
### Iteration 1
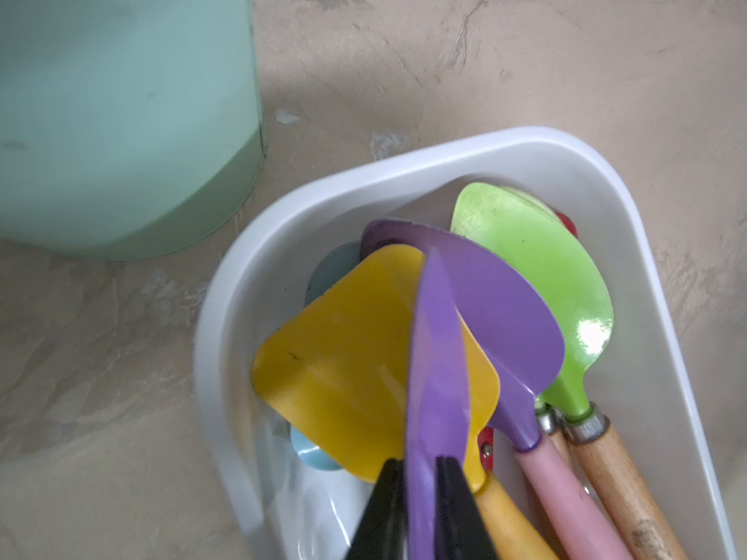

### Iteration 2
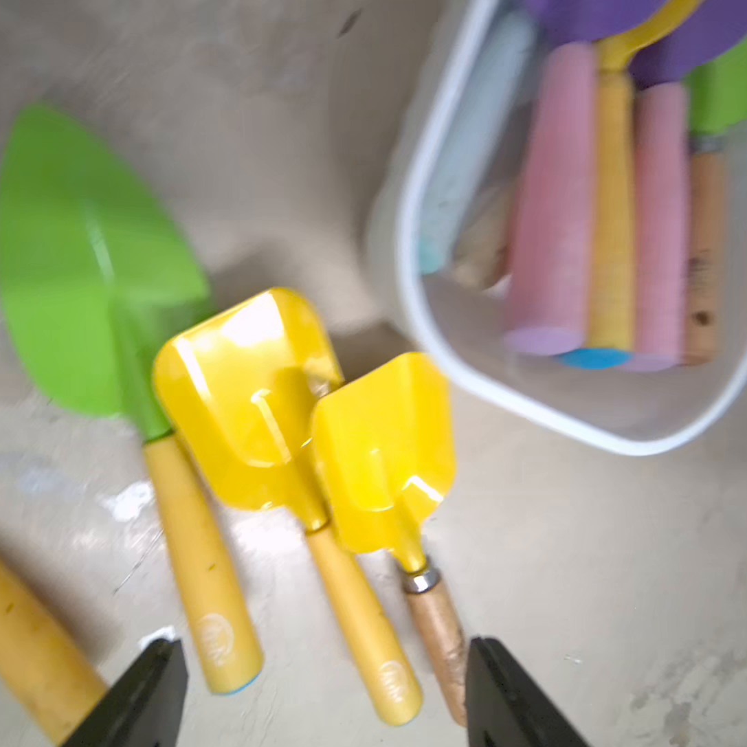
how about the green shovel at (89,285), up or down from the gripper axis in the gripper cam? up
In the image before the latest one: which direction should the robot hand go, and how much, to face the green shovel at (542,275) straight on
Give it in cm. 5.0 right, then 2.1 up
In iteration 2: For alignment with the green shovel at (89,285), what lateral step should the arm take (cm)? 8.2 left
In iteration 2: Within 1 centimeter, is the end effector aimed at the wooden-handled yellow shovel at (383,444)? no
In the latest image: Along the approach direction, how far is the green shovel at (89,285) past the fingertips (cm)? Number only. 9.7
